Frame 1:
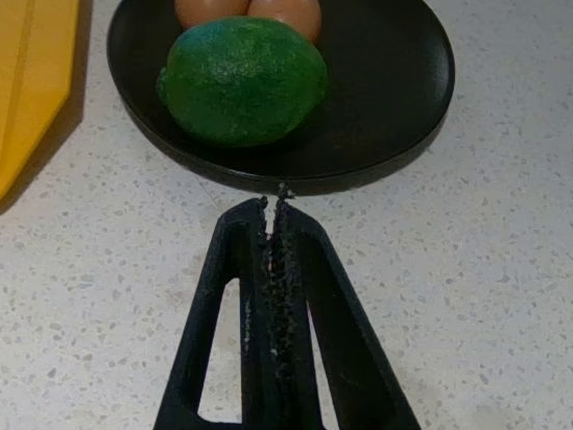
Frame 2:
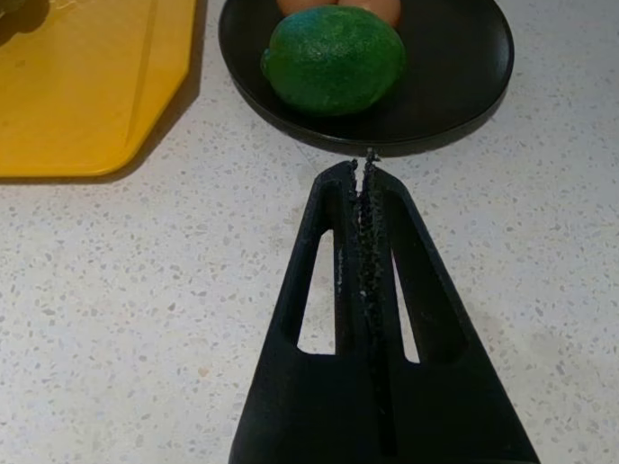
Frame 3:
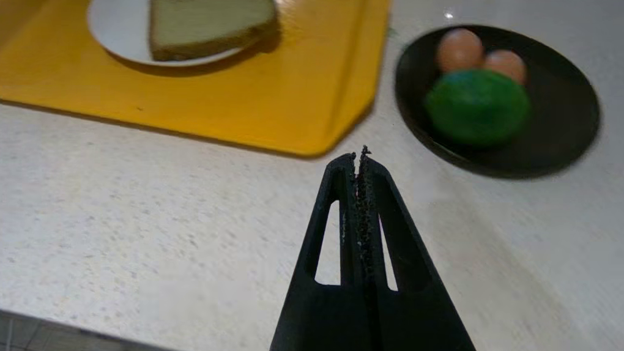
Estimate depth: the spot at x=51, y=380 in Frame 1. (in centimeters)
28.2
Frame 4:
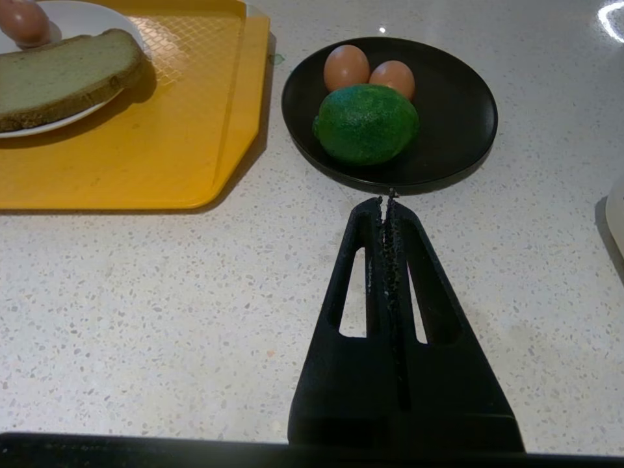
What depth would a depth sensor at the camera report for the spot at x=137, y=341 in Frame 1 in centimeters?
29.9
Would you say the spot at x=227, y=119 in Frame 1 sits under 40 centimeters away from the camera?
yes
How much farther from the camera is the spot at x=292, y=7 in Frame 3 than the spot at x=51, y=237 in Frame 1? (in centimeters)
14.5
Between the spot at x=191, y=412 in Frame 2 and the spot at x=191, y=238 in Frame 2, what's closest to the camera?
spot at x=191, y=412 in Frame 2
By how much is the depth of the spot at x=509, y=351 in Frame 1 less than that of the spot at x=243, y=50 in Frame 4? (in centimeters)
6.7
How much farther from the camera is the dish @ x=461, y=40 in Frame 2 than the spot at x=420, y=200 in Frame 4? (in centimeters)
5.4
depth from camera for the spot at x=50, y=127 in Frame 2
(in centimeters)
35.1
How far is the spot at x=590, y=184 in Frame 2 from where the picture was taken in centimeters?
35.8
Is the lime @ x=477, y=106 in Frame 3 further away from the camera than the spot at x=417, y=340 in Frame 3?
yes
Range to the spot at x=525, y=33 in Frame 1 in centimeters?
46.0
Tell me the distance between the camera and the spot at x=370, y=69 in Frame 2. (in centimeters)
32.1
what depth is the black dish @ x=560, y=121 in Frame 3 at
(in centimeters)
37.5
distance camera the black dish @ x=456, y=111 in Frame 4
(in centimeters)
39.0
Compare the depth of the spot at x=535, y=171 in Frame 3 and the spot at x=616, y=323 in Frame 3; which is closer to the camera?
spot at x=616, y=323 in Frame 3
